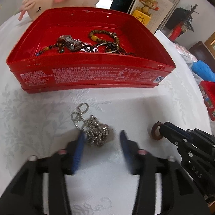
Of the two, the metal watch at (68, 42) and the point at (50, 63), the farther is the metal watch at (68, 42).
Of the point at (54, 80) and the point at (110, 112), the one farther from the camera is the point at (110, 112).
The point at (67, 93) sits deeper in the scene than the point at (71, 71), by 32 mm.
